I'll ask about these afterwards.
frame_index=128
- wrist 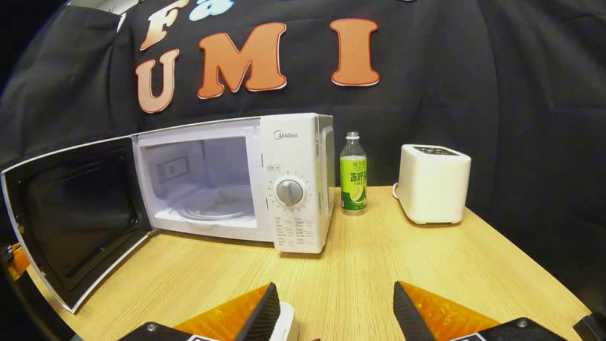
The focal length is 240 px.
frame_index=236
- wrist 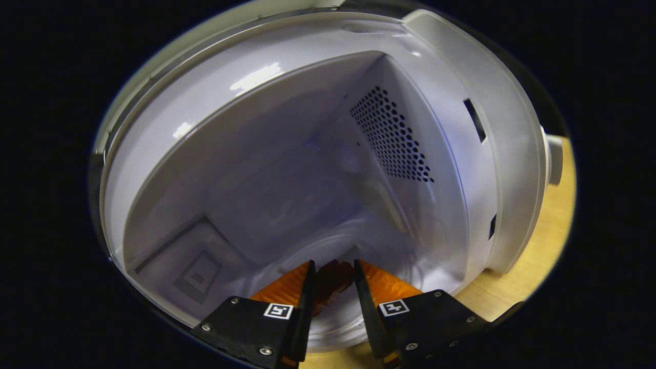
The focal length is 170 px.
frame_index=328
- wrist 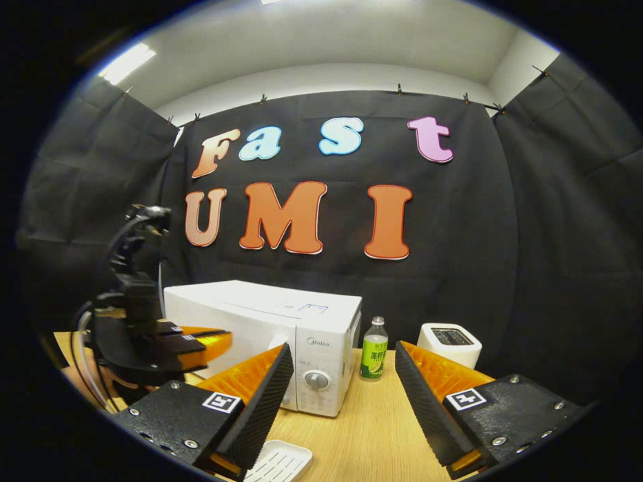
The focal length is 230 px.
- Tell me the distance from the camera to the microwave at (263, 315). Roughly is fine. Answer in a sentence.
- It's about 33 centimeters away.
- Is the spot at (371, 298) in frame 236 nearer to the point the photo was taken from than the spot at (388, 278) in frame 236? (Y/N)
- Y
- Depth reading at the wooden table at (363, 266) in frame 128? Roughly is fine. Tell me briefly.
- 32 centimeters from the camera.
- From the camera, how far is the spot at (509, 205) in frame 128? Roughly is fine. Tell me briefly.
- Maybe 57 centimeters.
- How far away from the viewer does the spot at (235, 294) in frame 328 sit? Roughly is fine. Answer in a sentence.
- It's roughly 46 centimeters from the lens.
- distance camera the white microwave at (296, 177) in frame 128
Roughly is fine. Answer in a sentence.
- I'd say 33 centimeters.
